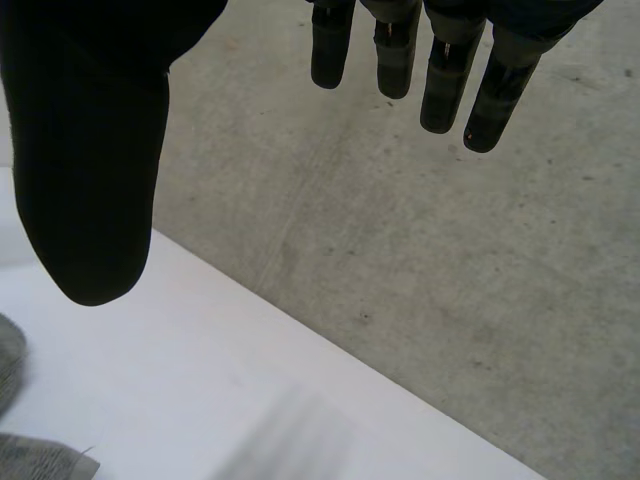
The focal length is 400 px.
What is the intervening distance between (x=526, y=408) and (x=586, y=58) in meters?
0.550

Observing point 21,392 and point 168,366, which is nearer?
point 21,392

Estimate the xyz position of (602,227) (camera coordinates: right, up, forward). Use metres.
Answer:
(0.429, 0.014, 0.585)

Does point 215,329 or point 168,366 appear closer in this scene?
point 168,366

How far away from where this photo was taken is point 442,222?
2.168 feet

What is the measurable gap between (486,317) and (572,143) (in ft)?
0.984

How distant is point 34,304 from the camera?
47.3 cm

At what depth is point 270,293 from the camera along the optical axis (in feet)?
2.544

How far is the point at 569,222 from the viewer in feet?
1.965

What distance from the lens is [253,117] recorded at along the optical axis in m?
0.752

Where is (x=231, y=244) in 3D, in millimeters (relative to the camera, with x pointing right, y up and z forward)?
(-171, -16, 793)

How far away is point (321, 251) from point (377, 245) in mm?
105

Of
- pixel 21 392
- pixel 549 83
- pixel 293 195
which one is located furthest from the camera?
pixel 293 195

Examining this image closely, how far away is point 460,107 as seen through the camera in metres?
0.631

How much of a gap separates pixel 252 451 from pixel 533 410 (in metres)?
0.483

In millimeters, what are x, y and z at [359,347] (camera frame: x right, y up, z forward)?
(79, -204, 726)

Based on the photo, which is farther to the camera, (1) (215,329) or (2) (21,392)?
(1) (215,329)

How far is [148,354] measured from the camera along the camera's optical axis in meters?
0.487

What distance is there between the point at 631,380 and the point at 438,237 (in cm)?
35.6

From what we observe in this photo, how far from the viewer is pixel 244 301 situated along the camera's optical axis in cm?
73.1

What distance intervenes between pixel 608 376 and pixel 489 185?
34.6 centimetres

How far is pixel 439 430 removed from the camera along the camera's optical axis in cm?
62.0

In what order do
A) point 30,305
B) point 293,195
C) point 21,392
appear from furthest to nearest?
point 293,195 → point 30,305 → point 21,392
